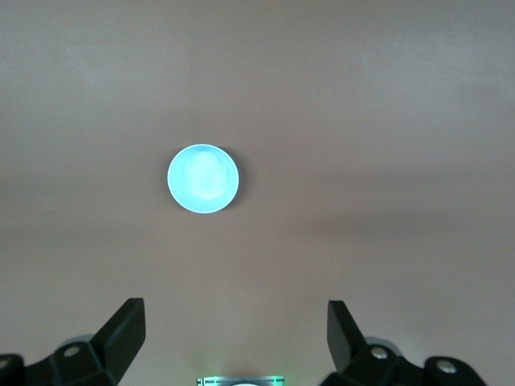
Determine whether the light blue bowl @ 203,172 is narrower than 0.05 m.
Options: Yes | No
No
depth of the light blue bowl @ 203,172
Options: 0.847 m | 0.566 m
0.566 m
